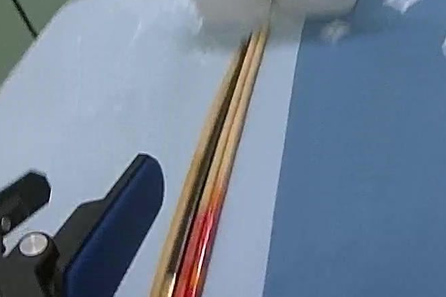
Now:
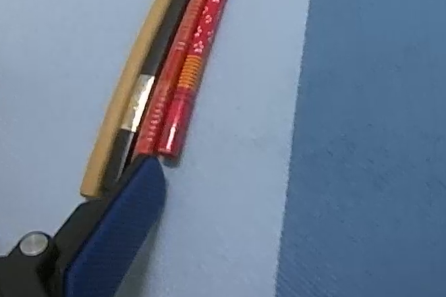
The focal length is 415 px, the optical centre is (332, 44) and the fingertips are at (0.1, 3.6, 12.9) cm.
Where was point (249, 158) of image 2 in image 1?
out of view
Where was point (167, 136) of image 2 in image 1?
out of view
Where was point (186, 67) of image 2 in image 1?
[195, 272]
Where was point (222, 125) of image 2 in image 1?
out of view
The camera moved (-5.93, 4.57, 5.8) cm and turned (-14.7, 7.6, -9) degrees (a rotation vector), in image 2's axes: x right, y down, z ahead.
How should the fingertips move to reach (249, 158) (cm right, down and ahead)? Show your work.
Match in image 1: out of view, so can't triangulate
Estimated depth ≈ 11.5 cm
Right of the camera ≈ -2.4 cm
Down from the camera ≈ 3.3 cm
Offset = (right, down, depth) - fingertips = (-2.4, 3.3, 11.5) - (0.1, 3.6, 12.9) = (-2.5, -0.3, -1.4) cm
Is that point where the fingertips would close? maybe
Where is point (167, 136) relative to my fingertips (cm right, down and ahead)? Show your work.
Match in image 1: out of view, so can't triangulate
Estimated depth ≈ 11.5 cm
Right of the camera ≈ -4.9 cm
Down from the camera ≈ 2.7 cm
Offset = (right, down, depth) - fingertips = (-4.9, 2.7, 11.5) - (0.1, 3.6, 12.9) = (-5.0, -0.9, -1.4) cm
Is that point where the fingertips would close? no
